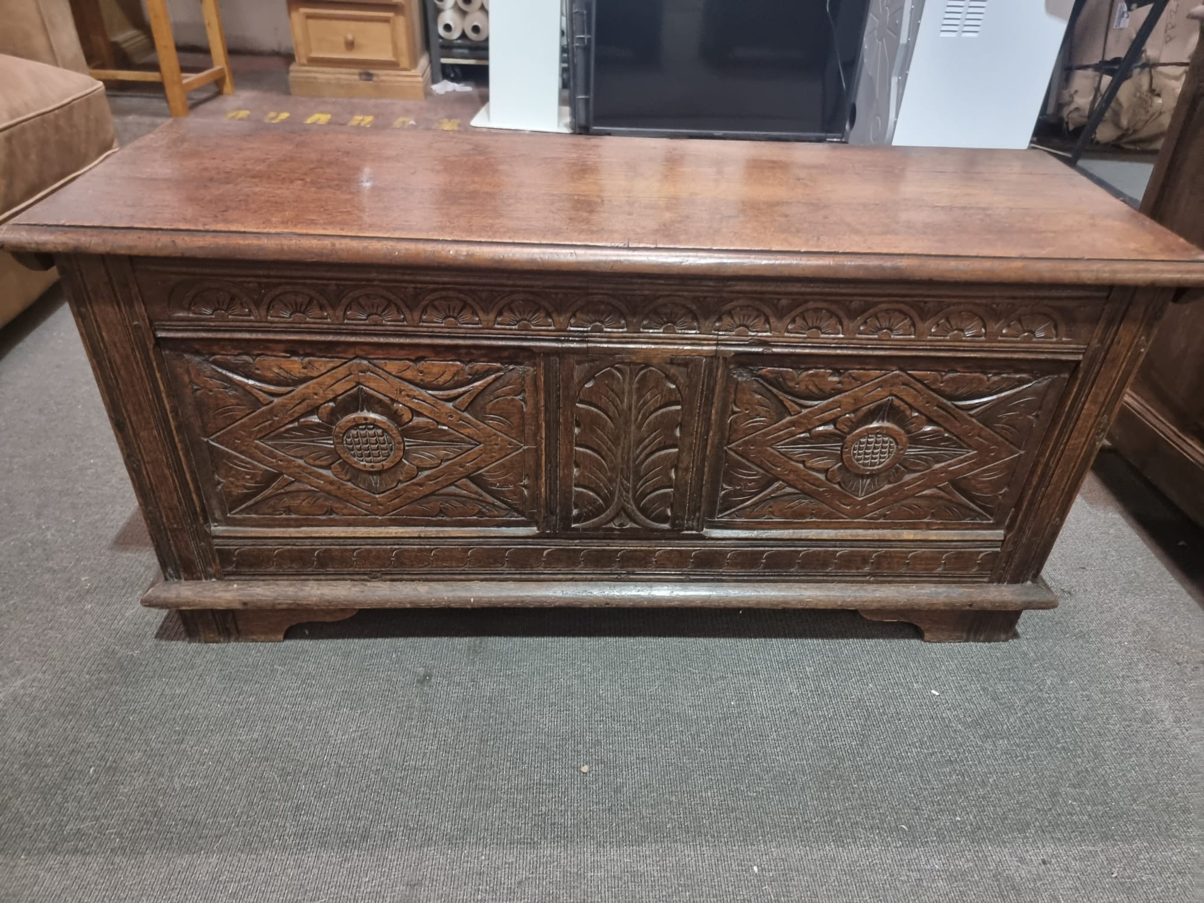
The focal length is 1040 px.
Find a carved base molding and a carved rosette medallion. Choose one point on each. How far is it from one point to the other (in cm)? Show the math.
Carved base molding: at (351, 595), depth ~ 130.6 cm
Carved rosette medallion: at (368, 442), depth ~ 122.3 cm
Gap across the image ~ 19.6 cm
Depth gap = 130.6 - 122.3 = 8.3 cm
Total distance = sqrt(gap across the image**2 + depth gap**2) = sqrt(19.6**2 + 8.3**2) = 21.3 cm
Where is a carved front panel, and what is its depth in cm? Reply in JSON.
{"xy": [362, 436], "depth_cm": 121.9}
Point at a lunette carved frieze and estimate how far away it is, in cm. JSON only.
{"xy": [619, 308], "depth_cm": 113.8}
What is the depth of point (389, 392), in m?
1.188
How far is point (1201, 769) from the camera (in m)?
1.253
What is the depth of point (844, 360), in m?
1.179
